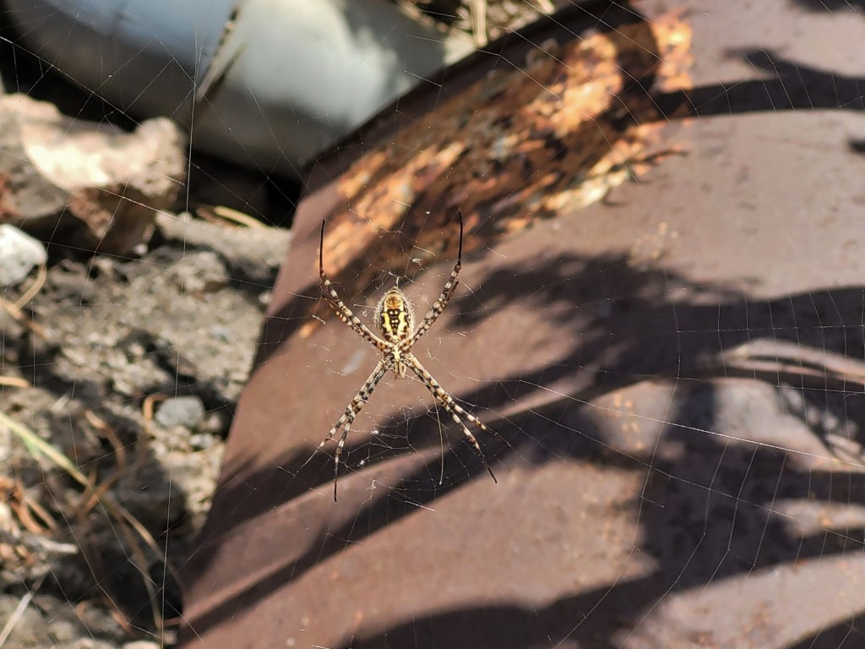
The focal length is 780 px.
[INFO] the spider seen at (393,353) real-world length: 0.059 m
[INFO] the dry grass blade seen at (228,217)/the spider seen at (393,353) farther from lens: the dry grass blade
